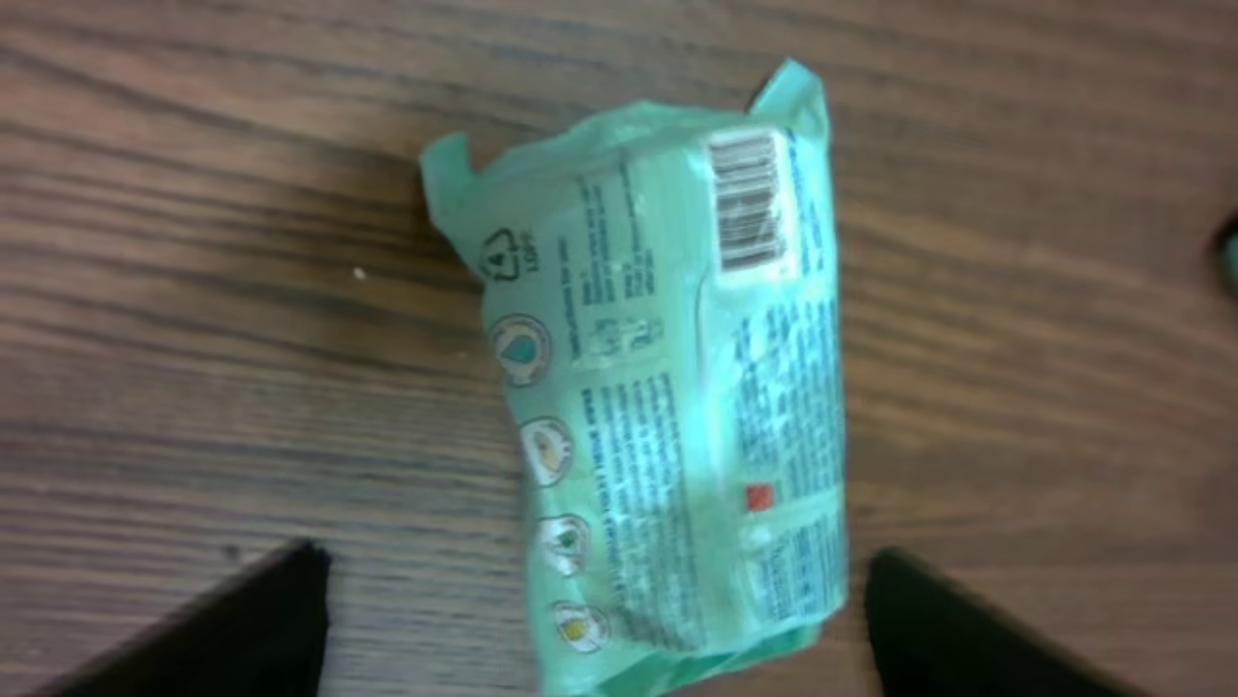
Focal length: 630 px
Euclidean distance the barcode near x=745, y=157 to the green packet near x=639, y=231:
2.4 cm
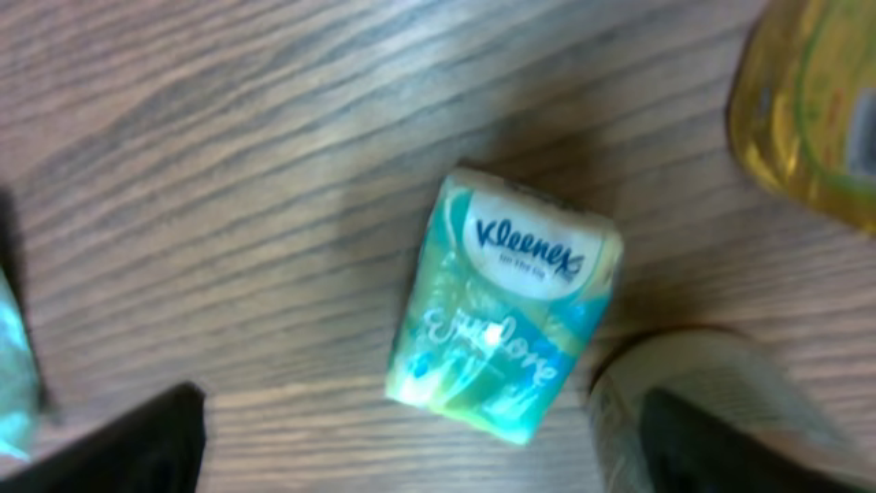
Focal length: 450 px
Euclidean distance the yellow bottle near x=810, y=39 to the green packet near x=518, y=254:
8.1 cm
